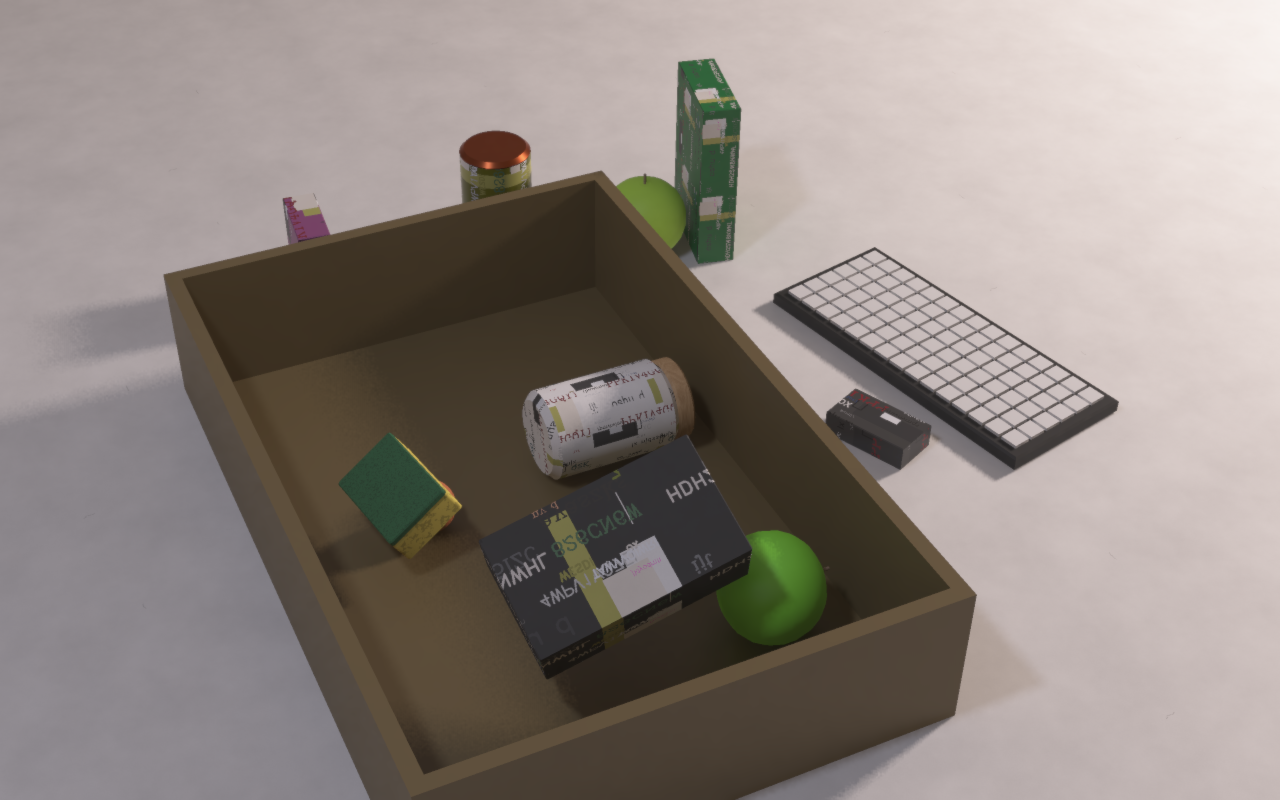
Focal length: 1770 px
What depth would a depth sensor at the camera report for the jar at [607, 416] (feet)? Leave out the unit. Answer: 4.6
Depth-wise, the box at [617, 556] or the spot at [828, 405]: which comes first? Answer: box at [617, 556]
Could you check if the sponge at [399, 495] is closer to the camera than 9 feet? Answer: Yep
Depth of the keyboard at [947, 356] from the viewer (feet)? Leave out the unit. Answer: 5.1
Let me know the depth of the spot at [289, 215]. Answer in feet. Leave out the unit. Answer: 5.2
